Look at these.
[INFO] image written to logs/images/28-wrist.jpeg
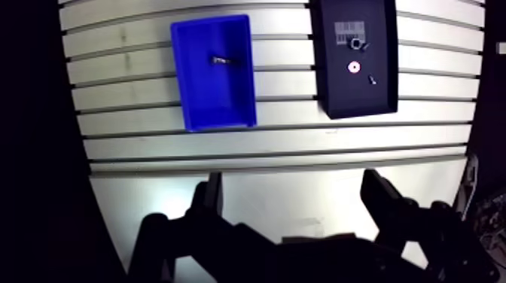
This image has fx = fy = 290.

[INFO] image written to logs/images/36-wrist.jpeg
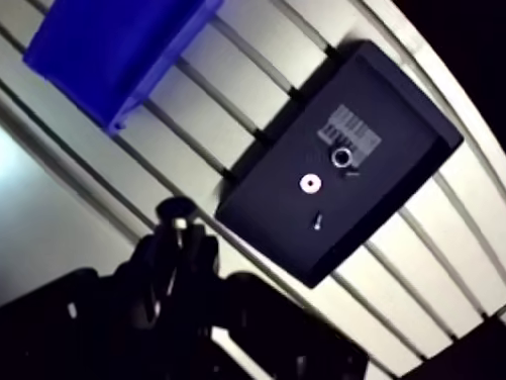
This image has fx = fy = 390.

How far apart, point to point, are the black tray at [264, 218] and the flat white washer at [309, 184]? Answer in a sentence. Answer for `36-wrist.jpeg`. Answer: The direct distance between the black tray at [264, 218] and the flat white washer at [309, 184] works out to 2.2 inches.
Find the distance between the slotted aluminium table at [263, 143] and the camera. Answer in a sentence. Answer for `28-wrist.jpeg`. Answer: As far as I can tell, the slotted aluminium table at [263, 143] is 19.4 inches from the camera.
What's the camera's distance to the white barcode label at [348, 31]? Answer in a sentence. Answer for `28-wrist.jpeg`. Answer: The white barcode label at [348, 31] sits 16.0 inches from the camera.
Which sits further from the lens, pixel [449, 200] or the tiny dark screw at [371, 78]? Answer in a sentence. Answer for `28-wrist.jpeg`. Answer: Comparing how far the tiny dark screw at [371, 78] and pixel [449, 200] are from the camera, the farther is pixel [449, 200].
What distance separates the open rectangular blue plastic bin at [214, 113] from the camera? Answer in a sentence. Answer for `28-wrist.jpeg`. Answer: The open rectangular blue plastic bin at [214, 113] appears at a camera distance of 17.9 inches.
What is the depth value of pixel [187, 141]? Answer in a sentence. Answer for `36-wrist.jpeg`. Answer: Pixel [187, 141] sits 14.6 inches from the camera.
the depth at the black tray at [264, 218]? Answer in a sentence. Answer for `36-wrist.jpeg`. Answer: The black tray at [264, 218] lies at roughly 15.1 inches from the camera.
